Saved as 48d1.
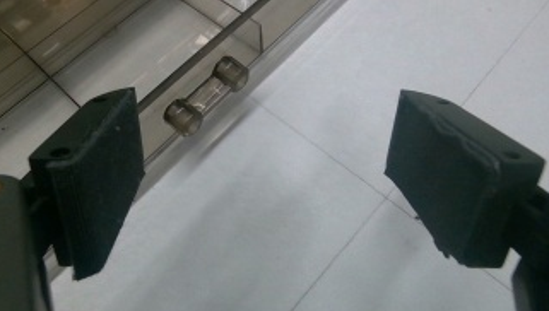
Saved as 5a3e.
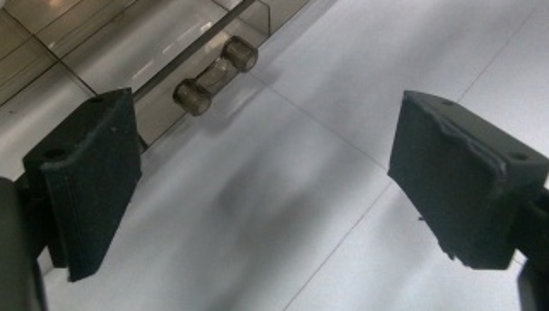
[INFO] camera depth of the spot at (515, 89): 143 mm
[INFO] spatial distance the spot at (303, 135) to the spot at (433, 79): 55 mm
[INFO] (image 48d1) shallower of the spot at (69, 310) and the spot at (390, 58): The spot at (69, 310)
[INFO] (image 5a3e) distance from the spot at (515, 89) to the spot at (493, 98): 9 mm
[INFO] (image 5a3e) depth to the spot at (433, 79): 145 mm
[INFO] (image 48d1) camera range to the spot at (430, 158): 77 mm
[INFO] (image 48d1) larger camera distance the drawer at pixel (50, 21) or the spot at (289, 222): The drawer at pixel (50, 21)
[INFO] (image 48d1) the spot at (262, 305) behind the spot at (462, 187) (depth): 43 mm
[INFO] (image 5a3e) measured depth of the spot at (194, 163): 134 mm
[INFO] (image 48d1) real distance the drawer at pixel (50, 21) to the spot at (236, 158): 121 mm
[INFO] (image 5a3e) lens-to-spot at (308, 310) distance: 112 mm
